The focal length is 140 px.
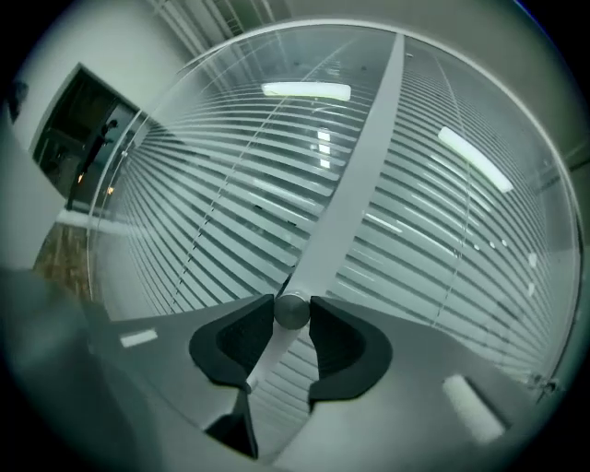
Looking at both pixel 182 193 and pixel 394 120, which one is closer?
pixel 394 120

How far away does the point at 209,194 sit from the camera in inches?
7.75

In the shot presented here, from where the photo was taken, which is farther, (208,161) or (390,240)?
(208,161)

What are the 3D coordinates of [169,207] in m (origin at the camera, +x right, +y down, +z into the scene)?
(-0.255, -0.050, 0.220)

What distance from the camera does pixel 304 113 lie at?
18.3cm

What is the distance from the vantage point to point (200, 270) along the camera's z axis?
0.587ft

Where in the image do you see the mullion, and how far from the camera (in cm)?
(355, 176), 12.0 cm

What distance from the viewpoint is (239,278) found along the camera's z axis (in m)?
0.164

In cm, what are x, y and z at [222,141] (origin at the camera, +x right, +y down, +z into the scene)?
(-13.6, -17.0, 21.4)

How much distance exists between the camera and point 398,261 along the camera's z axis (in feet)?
0.408

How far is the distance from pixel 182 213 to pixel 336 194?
256 mm

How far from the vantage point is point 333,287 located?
0.135 m

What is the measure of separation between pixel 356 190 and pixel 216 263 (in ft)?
0.638

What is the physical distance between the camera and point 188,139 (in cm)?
24.5

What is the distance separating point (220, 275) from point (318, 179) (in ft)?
0.583

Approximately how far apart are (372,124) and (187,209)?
30.0 centimetres

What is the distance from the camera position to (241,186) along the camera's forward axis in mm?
185
